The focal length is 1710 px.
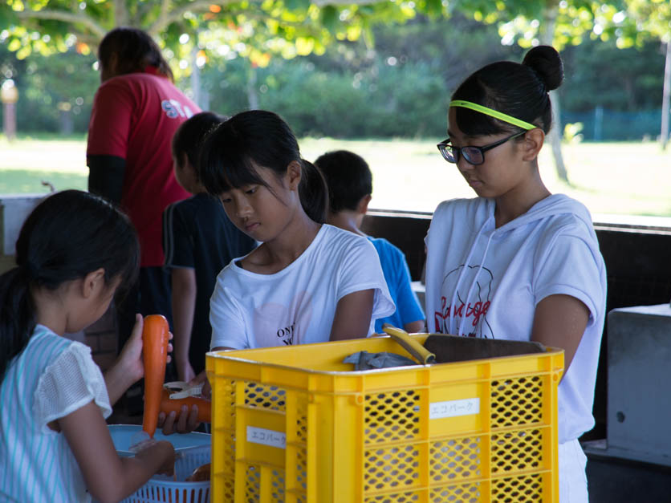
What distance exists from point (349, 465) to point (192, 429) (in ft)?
3.72

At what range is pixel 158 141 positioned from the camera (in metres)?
7.20

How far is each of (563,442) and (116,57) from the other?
4.69m

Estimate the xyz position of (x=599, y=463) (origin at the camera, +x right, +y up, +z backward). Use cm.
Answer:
(90, -72, -582)

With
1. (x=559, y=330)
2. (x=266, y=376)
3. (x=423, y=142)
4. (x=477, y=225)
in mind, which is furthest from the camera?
(x=423, y=142)

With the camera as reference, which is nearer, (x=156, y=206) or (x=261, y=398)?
(x=261, y=398)

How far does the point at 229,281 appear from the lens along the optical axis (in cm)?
379

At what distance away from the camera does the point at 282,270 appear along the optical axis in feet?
12.4

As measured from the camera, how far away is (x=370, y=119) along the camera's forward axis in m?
66.5

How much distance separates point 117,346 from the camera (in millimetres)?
8065

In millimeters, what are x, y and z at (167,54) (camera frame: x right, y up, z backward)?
(-3995, 4691, -40572)

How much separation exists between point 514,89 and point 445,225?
0.47 meters

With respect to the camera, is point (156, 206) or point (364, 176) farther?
point (156, 206)

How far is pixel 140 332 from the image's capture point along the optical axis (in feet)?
10.9

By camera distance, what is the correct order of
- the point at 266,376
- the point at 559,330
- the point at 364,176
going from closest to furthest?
the point at 266,376, the point at 559,330, the point at 364,176

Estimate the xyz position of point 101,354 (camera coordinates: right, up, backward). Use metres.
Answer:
(-1.25, -0.55, -9.11)

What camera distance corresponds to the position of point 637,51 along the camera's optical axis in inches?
2530

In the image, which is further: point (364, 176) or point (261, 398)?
point (364, 176)

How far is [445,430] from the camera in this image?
7.96 feet

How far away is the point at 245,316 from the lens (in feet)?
12.2

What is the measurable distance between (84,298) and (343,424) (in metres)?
1.11

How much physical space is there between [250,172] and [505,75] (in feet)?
2.24

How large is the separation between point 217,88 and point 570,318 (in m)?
68.2
